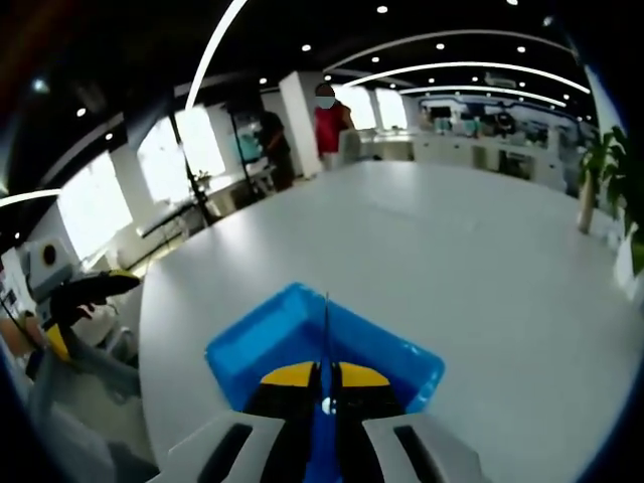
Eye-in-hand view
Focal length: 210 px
**which is nearer, point [280, 350] or point [408, 352]**
Point [408, 352].

**From the camera, how far is point [355, 261]?**
32.7 cm.

**what is distance of point [471, 276] to the camera**
23.7 cm.

**Which of these is closer to the viewer: point [501, 185] or point [260, 106]?**
Point [501, 185].

